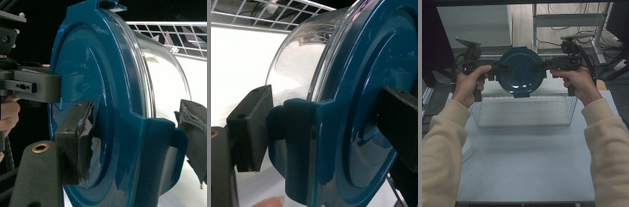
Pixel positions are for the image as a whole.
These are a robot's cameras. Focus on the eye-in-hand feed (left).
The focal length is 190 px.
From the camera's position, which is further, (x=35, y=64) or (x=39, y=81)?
(x=35, y=64)

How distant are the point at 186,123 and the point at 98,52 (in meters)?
0.057

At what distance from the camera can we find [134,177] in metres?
0.072

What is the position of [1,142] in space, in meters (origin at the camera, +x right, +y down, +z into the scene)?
(-0.123, 0.047, 0.239)

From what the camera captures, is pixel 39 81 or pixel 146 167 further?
pixel 39 81

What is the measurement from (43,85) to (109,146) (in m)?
0.091

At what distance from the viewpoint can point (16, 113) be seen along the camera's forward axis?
24.0 cm

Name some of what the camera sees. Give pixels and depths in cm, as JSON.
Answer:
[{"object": "lid", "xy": [97, 78], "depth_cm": 10.0}]

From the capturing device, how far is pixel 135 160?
71mm

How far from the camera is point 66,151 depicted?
0.223 ft

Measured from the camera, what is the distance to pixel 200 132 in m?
0.071

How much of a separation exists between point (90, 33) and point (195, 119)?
0.073 meters

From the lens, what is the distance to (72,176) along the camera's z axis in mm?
69

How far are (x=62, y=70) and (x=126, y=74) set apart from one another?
0.113m

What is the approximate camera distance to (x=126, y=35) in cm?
8.4

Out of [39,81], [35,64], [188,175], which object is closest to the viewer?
[39,81]

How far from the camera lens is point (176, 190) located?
33.3 cm

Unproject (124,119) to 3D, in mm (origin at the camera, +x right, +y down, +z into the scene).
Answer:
(9, 6, 76)
